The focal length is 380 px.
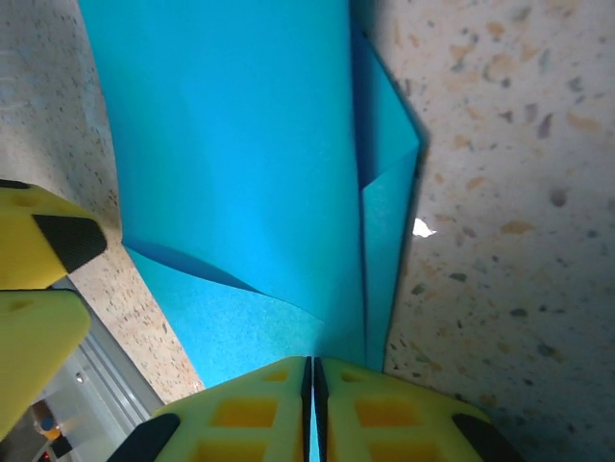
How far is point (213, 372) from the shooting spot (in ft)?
0.445

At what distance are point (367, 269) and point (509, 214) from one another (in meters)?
0.028

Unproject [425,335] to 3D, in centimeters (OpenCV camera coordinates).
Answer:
(2.2, 1.9, 6.9)

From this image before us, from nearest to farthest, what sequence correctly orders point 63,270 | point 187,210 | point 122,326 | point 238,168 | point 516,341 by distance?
point 516,341 < point 238,168 < point 187,210 < point 63,270 < point 122,326

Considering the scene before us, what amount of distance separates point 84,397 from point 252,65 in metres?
0.417

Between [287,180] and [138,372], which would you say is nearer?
[287,180]

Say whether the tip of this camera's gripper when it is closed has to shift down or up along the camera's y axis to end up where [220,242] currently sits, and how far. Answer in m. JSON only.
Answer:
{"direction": "up", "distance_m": 0.033}

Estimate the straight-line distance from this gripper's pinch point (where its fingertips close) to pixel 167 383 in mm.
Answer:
120

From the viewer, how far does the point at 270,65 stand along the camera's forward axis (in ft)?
0.233

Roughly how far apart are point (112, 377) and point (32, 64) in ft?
0.662

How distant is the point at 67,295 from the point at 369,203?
96 mm

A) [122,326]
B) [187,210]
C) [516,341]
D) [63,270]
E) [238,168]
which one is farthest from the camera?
[122,326]

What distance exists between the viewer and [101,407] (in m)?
0.327

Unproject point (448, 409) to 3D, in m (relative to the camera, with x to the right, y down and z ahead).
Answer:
(0.024, 0.030, 0.063)

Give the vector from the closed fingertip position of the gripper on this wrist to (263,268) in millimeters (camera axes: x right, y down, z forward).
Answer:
(-13, -26, 1)

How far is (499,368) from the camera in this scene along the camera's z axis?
6.1 cm

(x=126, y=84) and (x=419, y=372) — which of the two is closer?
(x=419, y=372)

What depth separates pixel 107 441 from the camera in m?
0.363

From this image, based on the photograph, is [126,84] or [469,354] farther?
[126,84]

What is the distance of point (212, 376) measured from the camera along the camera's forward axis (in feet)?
0.451

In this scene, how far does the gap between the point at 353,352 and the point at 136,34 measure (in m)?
0.097

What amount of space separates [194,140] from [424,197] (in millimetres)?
62

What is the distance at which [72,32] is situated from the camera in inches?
5.05

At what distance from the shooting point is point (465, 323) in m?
0.063

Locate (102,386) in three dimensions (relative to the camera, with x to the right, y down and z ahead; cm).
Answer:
(-16.4, 12.0, 29.6)

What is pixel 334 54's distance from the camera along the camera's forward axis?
0.061 meters

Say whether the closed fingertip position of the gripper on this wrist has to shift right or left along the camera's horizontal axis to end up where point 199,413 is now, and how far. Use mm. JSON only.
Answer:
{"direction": "left", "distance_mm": 20}
